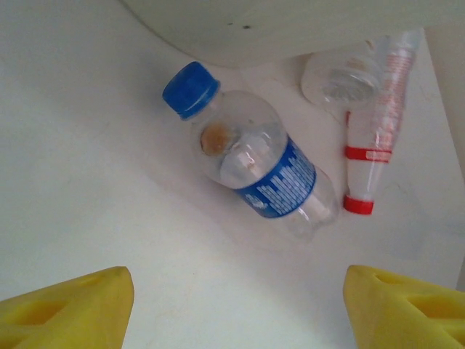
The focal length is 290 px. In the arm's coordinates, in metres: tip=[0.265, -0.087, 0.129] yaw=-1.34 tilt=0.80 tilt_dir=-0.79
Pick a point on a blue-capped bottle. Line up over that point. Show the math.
Blue-capped bottle: at (256, 171)
Spot straight below the gripper: (120, 223)
Error right in the picture ≈ 0.066 m
Error up in the picture ≈ 0.031 m
Picture right, in the arm's axes = (cos(yaw), sin(yaw)) = (cos(-1.34), sin(-1.34)) = (0.229, -0.973)
Picture up, in the arm's axes = (-sin(yaw), cos(yaw)) = (0.973, 0.229)
Move = error right × picture right + error up × picture up = 0.066 × (0.229, -0.973) + 0.031 × (0.973, 0.229) = (0.045, -0.057) m
Goal = tip + move = (0.265, -0.087) + (0.045, -0.057) = (0.310, -0.144) m
Length of the move = √(0.045² + (-0.057)²) = 0.073 m
Lined up before moving (within 0.02 m)? 0.073 ≥ 0.02, so no
